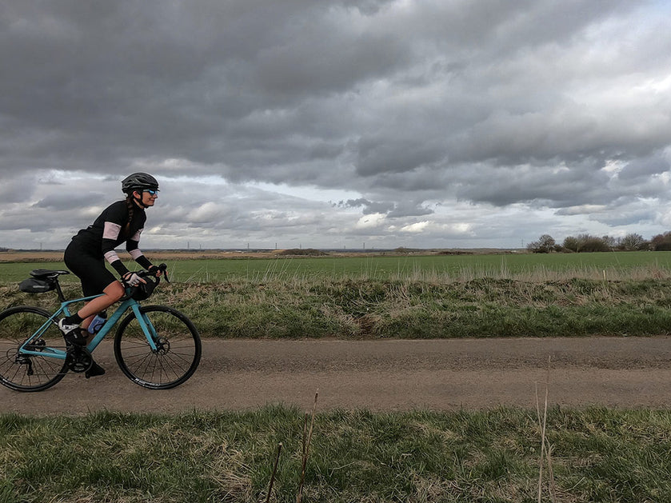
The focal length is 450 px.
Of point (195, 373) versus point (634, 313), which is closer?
point (195, 373)

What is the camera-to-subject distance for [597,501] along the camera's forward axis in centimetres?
299

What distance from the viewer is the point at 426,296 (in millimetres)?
12205

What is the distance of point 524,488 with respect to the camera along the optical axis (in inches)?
123

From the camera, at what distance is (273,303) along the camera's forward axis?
10.7 metres

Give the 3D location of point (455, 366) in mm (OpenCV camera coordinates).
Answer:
(1780, 1708, 6657)

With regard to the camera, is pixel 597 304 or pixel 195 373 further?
pixel 597 304

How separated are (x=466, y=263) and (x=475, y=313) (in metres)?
33.4

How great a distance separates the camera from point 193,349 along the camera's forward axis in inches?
250

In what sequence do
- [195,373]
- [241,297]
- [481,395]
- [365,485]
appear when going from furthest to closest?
[241,297] > [195,373] > [481,395] > [365,485]

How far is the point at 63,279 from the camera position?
21.3 m

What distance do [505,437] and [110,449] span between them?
3.36 m

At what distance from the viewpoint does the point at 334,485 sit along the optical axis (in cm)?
324

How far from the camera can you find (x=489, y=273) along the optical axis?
1715 cm

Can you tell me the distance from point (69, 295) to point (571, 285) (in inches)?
562

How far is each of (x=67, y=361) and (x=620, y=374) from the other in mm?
7395

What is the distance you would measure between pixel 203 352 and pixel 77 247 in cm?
264

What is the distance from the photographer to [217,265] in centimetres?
4231

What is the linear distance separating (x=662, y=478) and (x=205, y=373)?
5290 mm

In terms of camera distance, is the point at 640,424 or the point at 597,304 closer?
the point at 640,424

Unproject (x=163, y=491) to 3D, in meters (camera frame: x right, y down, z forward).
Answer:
(-1.18, 1.66, 3.20)

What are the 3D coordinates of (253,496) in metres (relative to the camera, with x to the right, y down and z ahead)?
(-0.56, 1.67, 3.13)

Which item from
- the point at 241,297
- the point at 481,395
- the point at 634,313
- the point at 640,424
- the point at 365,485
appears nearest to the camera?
the point at 365,485
